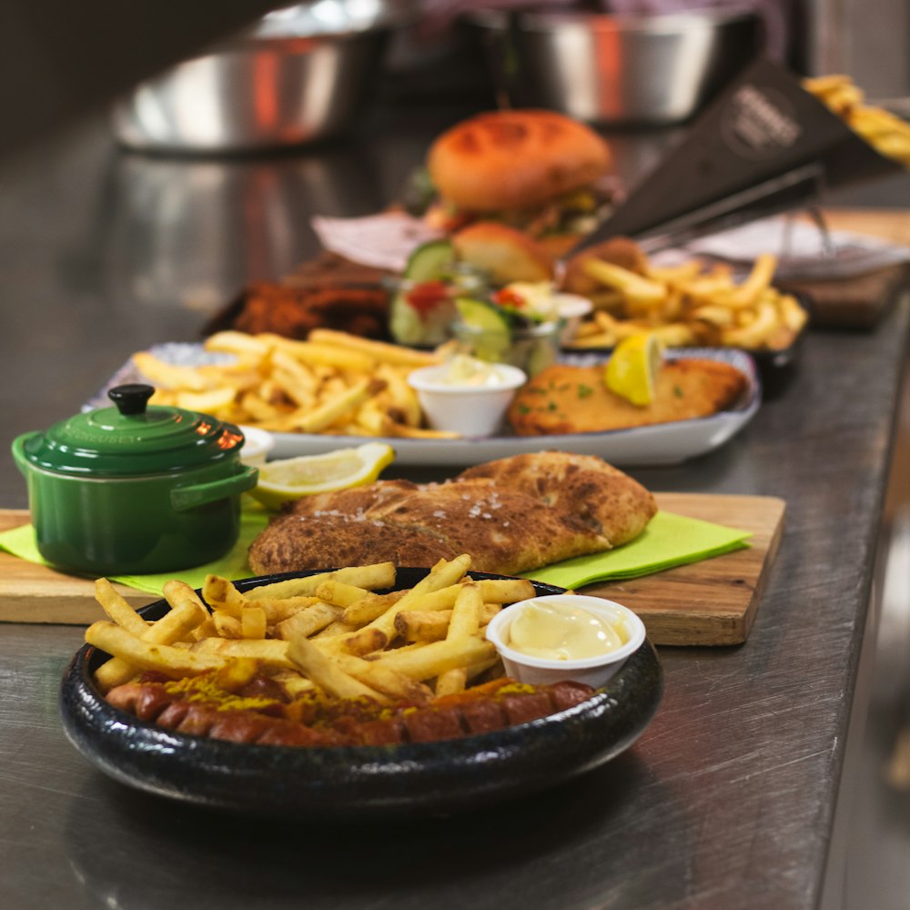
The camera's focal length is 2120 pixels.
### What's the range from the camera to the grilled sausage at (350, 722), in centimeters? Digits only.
82.6

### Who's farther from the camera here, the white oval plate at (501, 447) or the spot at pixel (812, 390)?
spot at pixel (812, 390)

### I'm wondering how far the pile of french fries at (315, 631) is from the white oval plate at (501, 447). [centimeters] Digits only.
34.7

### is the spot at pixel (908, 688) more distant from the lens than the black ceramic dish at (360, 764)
Yep.

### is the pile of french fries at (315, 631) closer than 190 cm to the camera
Yep.

